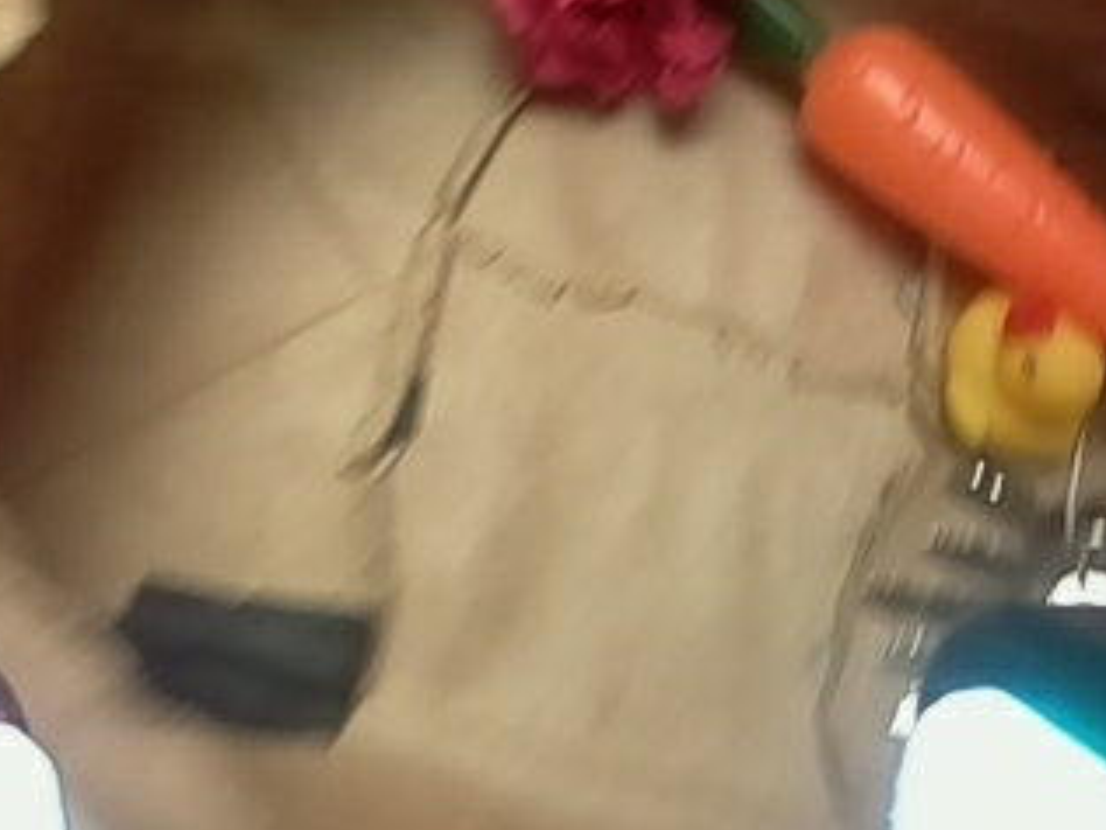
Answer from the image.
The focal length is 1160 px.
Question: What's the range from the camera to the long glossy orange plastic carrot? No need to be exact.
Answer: about 22 centimetres

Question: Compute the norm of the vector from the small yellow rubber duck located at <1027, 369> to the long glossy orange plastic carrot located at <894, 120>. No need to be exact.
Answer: about 5 centimetres

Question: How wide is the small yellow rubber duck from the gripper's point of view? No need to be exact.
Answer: about 3 centimetres

